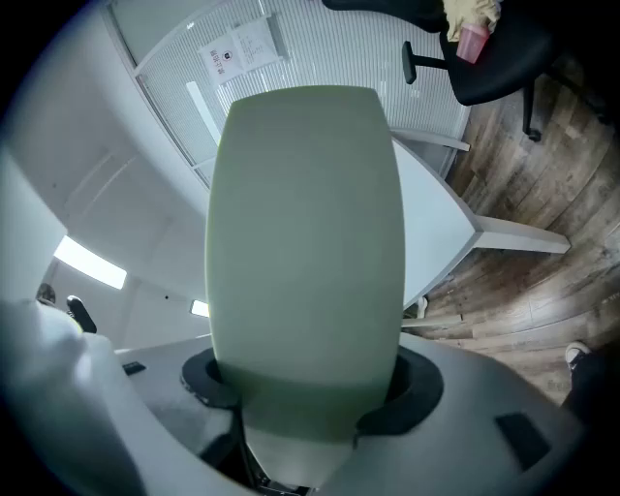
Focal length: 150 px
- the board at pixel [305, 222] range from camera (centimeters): 5.8
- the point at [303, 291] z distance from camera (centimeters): 5.8
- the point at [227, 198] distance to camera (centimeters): 5.9
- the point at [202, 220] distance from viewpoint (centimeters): 183.8
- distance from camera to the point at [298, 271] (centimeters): 5.8
